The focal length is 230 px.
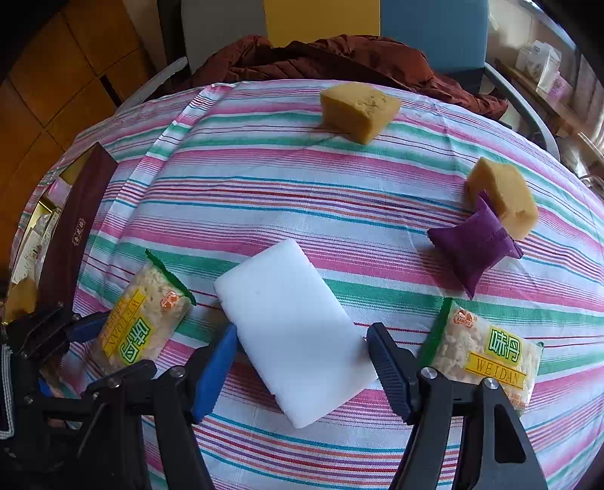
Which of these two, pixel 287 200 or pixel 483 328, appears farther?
pixel 287 200

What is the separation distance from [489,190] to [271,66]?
1.345 feet

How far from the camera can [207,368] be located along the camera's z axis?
0.078 m

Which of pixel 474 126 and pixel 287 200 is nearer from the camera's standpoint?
pixel 287 200

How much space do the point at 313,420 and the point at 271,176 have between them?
0.589 ft

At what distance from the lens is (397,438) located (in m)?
0.102

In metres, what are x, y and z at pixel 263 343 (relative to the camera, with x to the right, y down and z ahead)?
(-0.019, 0.041, 0.114)

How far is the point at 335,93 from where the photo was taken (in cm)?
17.7

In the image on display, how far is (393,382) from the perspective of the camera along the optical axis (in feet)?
0.254

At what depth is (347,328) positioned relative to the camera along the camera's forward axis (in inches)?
4.60

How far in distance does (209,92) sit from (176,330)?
14.16 inches

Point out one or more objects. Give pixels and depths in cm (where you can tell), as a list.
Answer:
- white foam block (291, 332): 11.6 cm
- brown jacket (340, 60)
- purple sachet (472, 245): 12.1 cm
- dark brown box (76, 226)

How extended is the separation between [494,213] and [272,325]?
0.173m

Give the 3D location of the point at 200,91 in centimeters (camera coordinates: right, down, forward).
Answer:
(-17.3, -29.7, 28.9)

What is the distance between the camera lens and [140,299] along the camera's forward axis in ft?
0.429

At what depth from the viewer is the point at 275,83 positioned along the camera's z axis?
0.863 ft

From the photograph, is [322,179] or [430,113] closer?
[322,179]

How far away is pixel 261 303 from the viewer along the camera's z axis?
12.2cm
